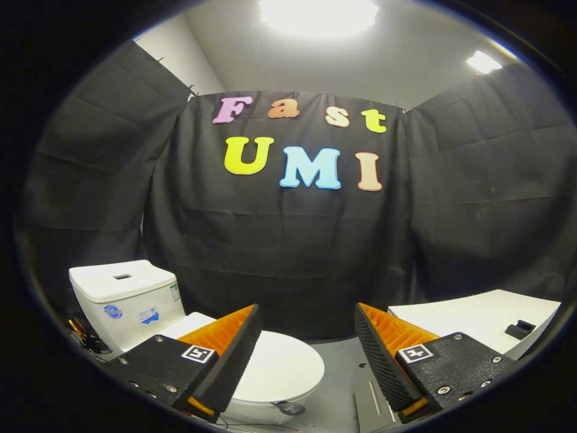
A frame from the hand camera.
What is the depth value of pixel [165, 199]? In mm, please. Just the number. 1113
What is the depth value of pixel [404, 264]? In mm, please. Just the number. 1081
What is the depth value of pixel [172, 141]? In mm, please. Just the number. 1170
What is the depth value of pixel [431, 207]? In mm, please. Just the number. 931
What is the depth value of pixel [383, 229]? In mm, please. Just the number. 1176
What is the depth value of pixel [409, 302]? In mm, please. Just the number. 995
